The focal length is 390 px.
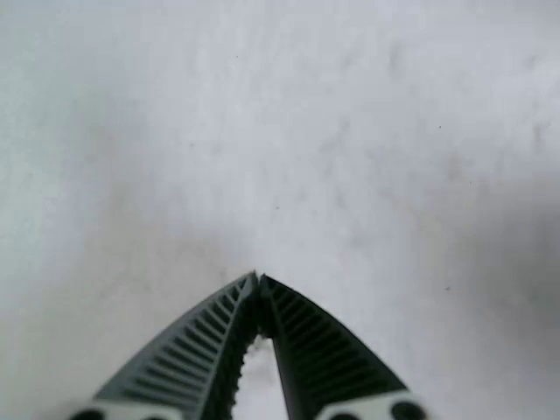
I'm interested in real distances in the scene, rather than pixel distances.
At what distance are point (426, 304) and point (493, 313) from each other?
0.91 inches

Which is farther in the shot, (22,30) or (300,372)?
(22,30)

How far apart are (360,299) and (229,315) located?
6.6 centimetres

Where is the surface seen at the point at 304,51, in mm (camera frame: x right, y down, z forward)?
(10, -71, 176)

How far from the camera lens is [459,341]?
14.6cm

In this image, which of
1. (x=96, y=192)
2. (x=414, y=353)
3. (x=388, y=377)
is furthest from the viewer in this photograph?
(x=96, y=192)

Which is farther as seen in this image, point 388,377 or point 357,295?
point 357,295

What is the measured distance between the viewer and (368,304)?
0.504ft

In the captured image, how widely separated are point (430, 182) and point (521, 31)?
72 millimetres

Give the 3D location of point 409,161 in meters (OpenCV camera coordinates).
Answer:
(0.052, -0.020, 0.160)

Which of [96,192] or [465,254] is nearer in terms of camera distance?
[465,254]

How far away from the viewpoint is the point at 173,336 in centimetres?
9.7

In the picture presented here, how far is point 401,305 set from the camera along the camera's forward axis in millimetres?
152

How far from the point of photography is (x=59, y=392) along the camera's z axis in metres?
0.169

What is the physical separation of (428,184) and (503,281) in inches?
1.76

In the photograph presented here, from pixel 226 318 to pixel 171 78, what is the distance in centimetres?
12.5

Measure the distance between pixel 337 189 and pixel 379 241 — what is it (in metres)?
0.027

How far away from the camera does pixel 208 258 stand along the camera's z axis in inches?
6.61

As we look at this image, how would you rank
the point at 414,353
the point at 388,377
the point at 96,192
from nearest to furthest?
1. the point at 388,377
2. the point at 414,353
3. the point at 96,192

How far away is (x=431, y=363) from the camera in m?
0.147

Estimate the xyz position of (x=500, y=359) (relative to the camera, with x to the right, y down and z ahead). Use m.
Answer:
(0.079, 0.054, 0.143)

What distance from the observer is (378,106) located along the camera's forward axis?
0.543 ft

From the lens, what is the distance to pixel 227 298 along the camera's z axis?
0.115 metres
